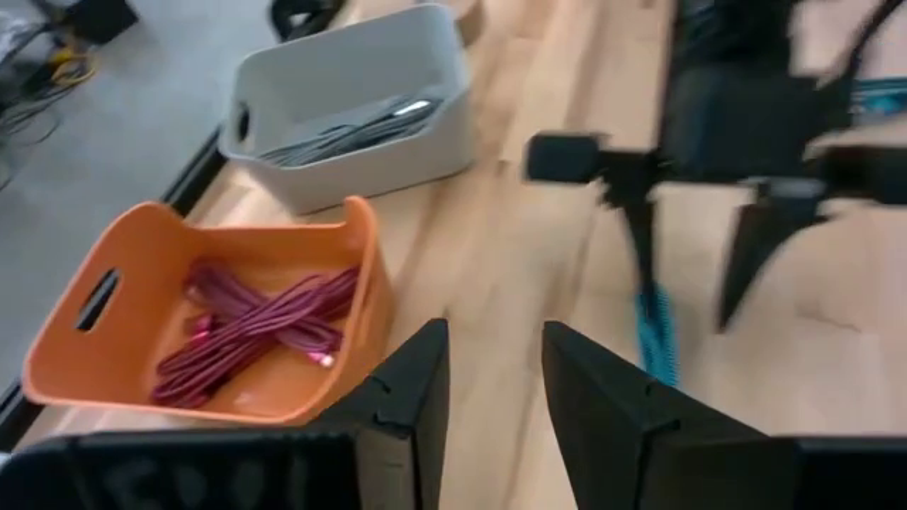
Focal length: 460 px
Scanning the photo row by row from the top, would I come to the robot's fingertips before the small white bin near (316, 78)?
No
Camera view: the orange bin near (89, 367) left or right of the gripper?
Left
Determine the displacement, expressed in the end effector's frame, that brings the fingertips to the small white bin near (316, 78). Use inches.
Left 5.7 inches; up 2.7 inches; forward 14.5 inches
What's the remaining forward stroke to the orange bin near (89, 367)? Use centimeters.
Approximately 15.7 centimeters
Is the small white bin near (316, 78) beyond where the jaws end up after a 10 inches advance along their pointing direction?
Yes
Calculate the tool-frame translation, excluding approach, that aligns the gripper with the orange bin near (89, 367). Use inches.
Left 9.9 inches; down 4.4 inches
